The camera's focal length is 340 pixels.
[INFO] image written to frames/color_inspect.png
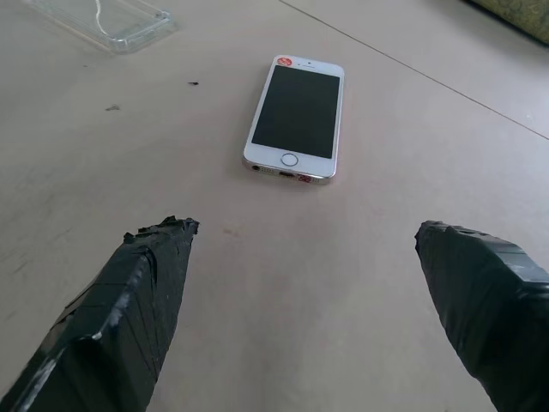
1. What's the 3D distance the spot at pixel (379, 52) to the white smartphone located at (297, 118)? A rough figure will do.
~12 centimetres.
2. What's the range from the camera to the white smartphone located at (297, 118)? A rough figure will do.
~22 centimetres.
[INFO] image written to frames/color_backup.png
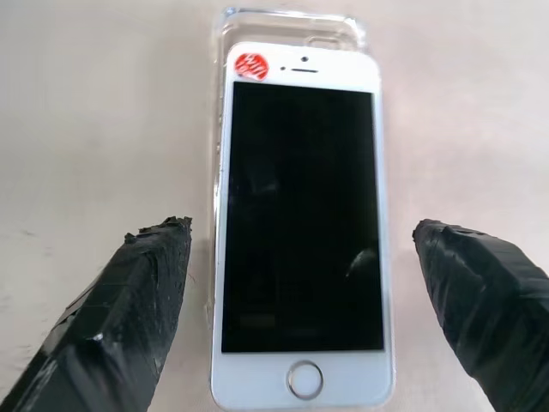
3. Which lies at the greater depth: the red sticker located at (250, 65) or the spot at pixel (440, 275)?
The red sticker located at (250, 65).
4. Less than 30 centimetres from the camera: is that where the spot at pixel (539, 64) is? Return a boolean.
True
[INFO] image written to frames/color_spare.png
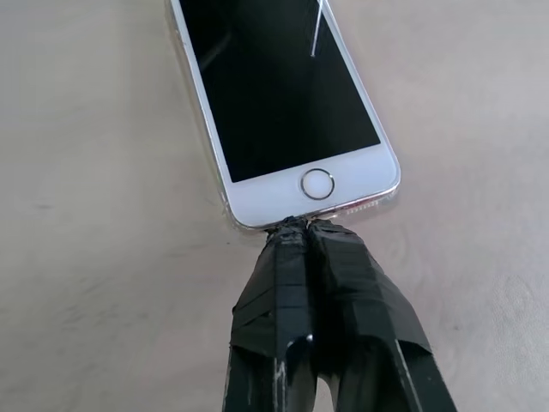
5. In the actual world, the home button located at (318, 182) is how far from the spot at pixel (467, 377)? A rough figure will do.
~7 centimetres.
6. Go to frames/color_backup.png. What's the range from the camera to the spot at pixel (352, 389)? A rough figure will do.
~10 centimetres.
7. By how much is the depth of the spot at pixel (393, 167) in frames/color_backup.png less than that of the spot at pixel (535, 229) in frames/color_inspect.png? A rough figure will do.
6 centimetres.
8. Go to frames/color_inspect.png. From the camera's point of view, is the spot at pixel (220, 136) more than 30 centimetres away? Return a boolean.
False
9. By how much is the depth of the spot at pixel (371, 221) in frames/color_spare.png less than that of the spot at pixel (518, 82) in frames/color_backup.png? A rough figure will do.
2 centimetres.
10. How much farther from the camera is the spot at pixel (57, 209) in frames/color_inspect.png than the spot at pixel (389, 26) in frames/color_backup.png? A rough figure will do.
3 centimetres.
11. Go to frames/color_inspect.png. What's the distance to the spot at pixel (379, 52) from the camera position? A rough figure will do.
~28 centimetres.
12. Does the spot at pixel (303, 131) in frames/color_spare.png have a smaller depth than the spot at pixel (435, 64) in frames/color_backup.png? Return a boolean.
True
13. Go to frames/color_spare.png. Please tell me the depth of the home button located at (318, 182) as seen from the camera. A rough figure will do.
~10 centimetres.
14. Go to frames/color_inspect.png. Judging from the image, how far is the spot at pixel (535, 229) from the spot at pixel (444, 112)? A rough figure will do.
~10 centimetres.
